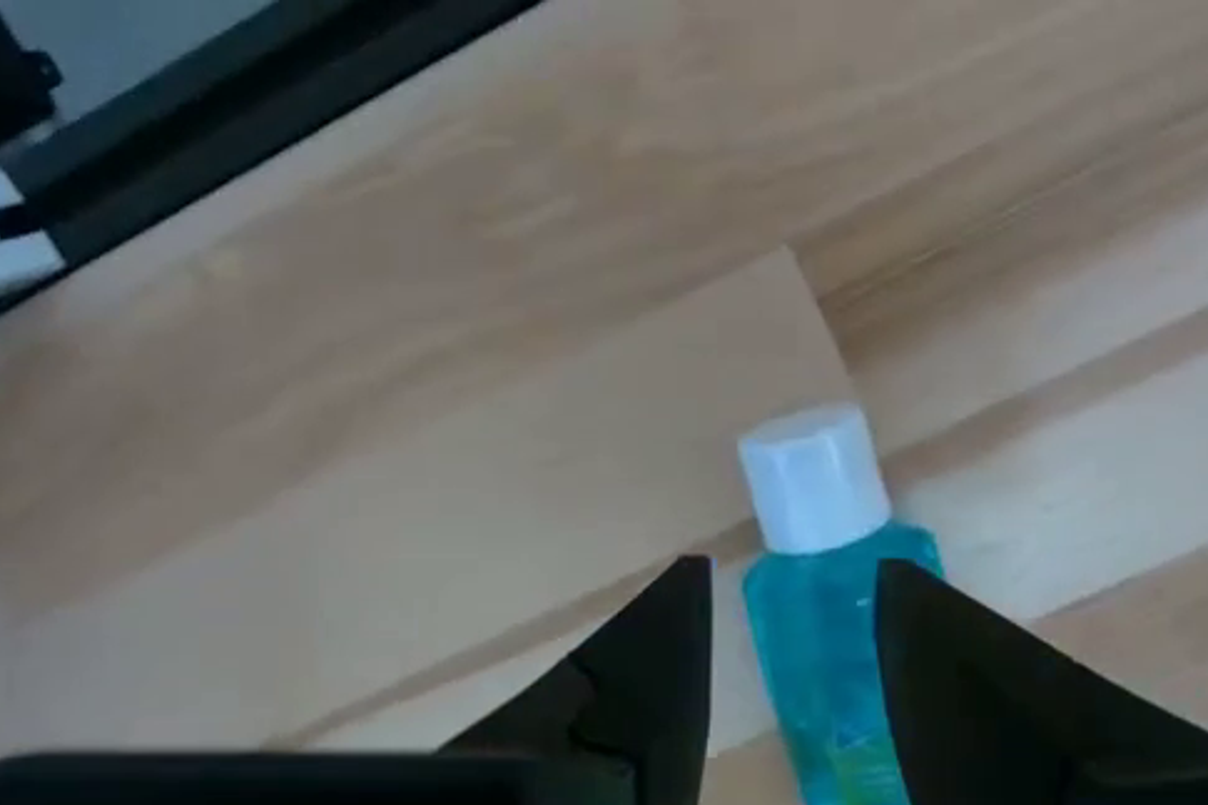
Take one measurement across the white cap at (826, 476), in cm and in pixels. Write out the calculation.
Physical size ≈ 2.1 cm
Endpoints: (754, 497), (876, 463)
Size in pixels = √((876 − 754)² + (497 − 463)²) = 127 px
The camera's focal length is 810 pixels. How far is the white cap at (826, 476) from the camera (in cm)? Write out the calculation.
Depth = focal length × physical size ÷ size in pixels = 810 × 2.1 ÷ 127 = 13.4 cm
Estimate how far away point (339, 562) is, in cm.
15.5
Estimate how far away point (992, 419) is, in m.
0.146
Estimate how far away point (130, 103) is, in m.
0.135
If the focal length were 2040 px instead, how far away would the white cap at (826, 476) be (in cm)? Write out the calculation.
Depth = focal length × physical size ÷ size in pixels = 2040 × 2.1 ÷ 127 = 33.7 cm
